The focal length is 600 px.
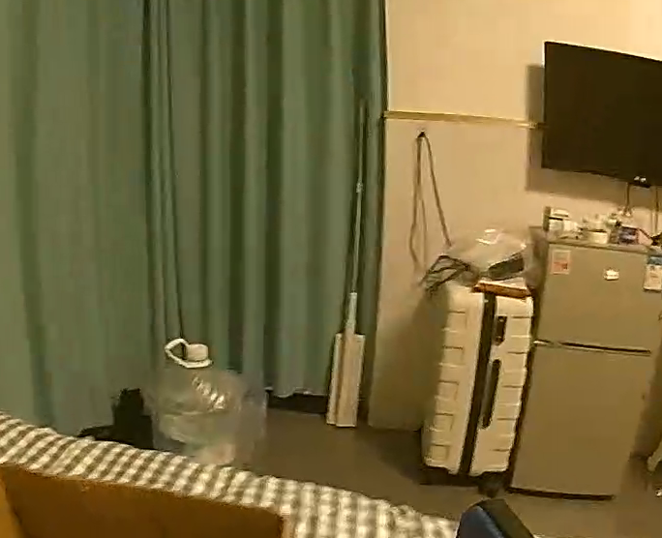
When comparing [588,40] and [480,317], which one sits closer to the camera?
[480,317]

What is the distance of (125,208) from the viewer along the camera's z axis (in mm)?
2115

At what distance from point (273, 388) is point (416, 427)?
58.9cm

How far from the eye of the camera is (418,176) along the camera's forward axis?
2.08 m

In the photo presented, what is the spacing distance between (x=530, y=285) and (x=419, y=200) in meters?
0.55

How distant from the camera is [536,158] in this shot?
6.458 ft

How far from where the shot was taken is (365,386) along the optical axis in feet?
7.40

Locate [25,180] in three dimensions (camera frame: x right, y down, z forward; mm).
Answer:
(-859, -271, 1536)

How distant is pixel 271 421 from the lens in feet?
7.38

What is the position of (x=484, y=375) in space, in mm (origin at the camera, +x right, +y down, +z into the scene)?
(458, 302, 1701)

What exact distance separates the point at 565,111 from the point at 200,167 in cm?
136.2

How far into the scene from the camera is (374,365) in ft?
7.32

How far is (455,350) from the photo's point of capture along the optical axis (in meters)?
1.70

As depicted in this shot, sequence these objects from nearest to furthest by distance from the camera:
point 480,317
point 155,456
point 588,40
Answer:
point 155,456 → point 480,317 → point 588,40

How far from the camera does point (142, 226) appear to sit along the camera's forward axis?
2.26 metres

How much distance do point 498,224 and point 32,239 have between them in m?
1.52

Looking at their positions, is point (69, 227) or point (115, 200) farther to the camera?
point (115, 200)

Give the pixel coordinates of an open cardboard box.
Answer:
[39,517]
